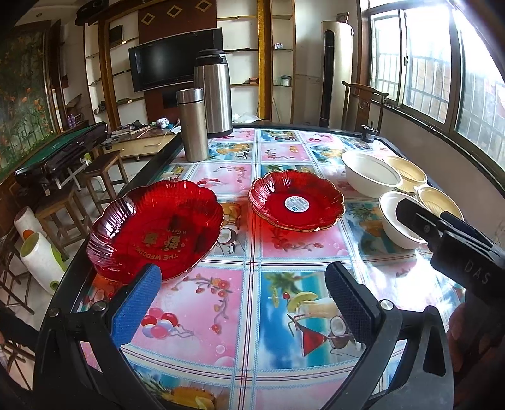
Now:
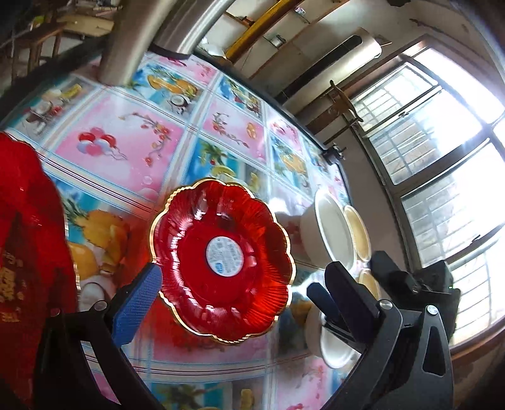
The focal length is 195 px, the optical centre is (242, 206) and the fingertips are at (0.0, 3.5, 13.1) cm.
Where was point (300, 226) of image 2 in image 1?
[348, 181]
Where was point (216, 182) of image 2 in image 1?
[276, 172]
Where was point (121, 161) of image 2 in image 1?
[224, 185]
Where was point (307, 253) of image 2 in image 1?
[362, 193]
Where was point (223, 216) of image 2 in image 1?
[287, 186]
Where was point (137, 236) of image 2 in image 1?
[244, 206]
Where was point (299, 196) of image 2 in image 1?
[343, 167]
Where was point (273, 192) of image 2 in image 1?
[321, 172]
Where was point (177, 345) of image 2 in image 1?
[277, 248]
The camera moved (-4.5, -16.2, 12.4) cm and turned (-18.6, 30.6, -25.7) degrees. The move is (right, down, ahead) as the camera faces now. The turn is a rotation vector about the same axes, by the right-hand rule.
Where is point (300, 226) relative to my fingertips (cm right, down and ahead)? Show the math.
In image 1: (348, 181)
Lens distortion: large, but it mostly cancels out here
Without the rotation = (348, 181) rotated by (18.6, -30.6, 25.7) degrees = (254, 145)
Shift in y = 145 - 226 = -81 px
Pixels from centre = 145 - 206 = -61 px
Depth = (focal length * move down - pixels from centre * move ahead) / shift = (195 * (-16.2) - (-61) * 12.4) / (-81) = (-3159 - (-756.4)) / (-81) = -2402.6 / (-81) = 29.7 cm
Right of the camera ≈ 9.2 cm
Down from the camera ≈ 3.2 cm
From the fingertips = (right, down, depth) - fingertips = (9.2, 3.2, 29.7) - (0.0, 3.5, 13.1) = (9.2, -0.3, 16.6) cm
Between the fingers? no
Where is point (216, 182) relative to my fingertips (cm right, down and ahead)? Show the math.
In image 1: (276, 172)
Lens distortion: small
Without the rotation = (276, 172) rotated by (18.6, -30.6, 25.7) degrees = (199, 95)
Shift in y = 95 - 182 = -87 px
Pixels from centre = 95 - 206 = -111 px
Depth = (focal length * move down - pixels from centre * move ahead) / shift = (195 * (-16.2) - (-111) * 12.4) / (-87) = (-3159 - (-1376.4)) / (-87) = -1782.6 / (-87) = 20.5 cm
Right of the camera = (x - centre x) * depth / focal length = (216 - 242) * 20.5 / 195 = -2.7 cm
Down from the camera = (y - centre y) * depth / focal length = (182 - 206) * 20.5 / 195 = -2.5 cm
From the fingertips = (right, down, depth) - fingertips = (-2.7, -2.5, 20.5) - (0.0, 3.5, 13.1) = (-2.7, -6.0, 7.4) cm
Between the fingers? no
